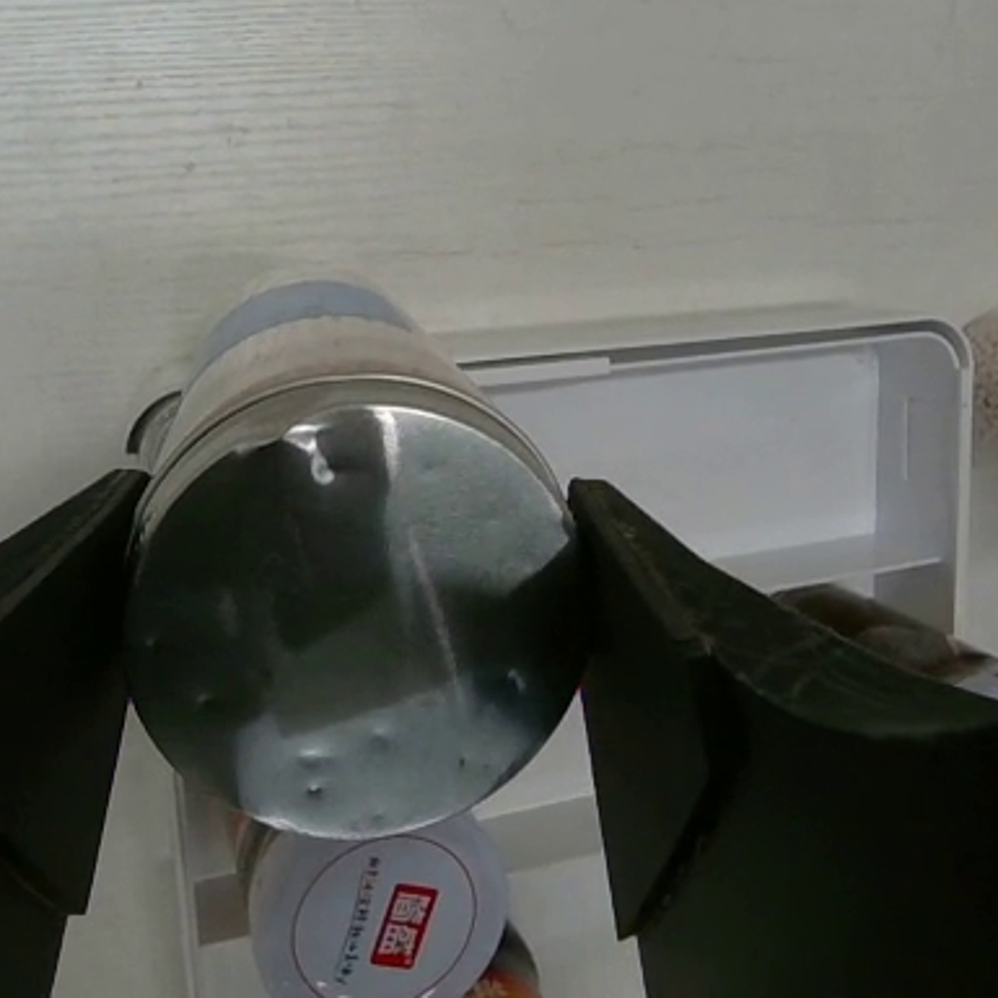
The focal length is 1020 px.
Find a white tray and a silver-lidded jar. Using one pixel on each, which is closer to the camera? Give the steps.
White tray: pixel (791, 441), depth: about 36.1 cm
Silver-lidded jar: pixel (359, 623), depth: about 11.7 cm
Compare the depths: 11.7 < 36.1
Closer: silver-lidded jar
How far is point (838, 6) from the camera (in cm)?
35.0
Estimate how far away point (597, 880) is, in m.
0.364
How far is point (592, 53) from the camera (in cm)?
32.9
